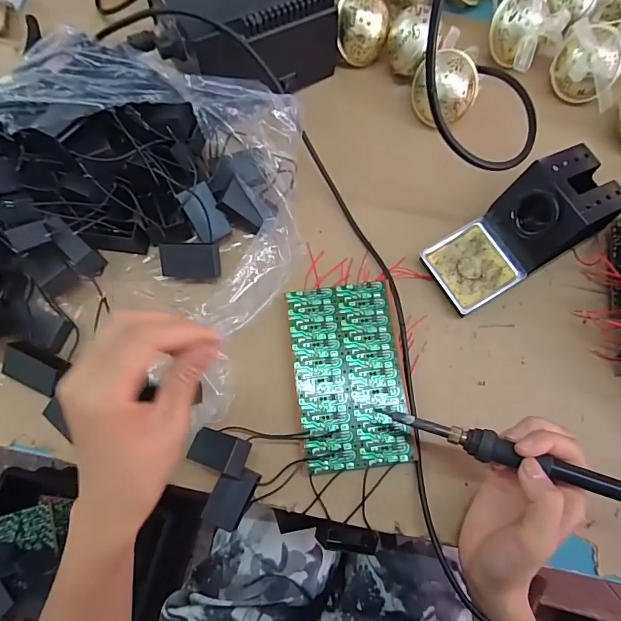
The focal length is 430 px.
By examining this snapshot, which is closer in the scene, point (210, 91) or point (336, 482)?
point (336, 482)

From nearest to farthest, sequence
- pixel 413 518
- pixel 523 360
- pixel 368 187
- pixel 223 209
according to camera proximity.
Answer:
pixel 413 518
pixel 523 360
pixel 223 209
pixel 368 187

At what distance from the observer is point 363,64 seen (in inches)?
18.74

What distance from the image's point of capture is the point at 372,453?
1.105 ft

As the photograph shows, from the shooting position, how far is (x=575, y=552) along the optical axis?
1.014ft

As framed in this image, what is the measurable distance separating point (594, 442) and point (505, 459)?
5.21 inches

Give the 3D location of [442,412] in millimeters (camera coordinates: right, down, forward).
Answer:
(116, 90, 354)

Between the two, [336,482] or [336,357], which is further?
[336,357]

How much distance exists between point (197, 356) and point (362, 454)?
163mm

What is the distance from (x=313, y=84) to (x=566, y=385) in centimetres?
38.8

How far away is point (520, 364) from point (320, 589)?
332 millimetres

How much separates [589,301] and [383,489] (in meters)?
0.257

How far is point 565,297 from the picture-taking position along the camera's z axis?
1.279ft

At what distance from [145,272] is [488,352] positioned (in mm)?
322

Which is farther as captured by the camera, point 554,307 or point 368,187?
point 368,187

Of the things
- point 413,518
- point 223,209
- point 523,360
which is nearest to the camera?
point 413,518

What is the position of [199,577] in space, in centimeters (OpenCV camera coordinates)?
(-13.4, 32.6, 48.6)

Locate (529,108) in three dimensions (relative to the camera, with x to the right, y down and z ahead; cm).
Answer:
(19.0, -17.0, 38.4)

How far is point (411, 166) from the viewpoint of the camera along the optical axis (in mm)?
447

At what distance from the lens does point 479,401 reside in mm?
357

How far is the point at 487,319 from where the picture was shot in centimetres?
38.4

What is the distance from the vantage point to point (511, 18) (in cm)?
44.2

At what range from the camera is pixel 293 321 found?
0.377m
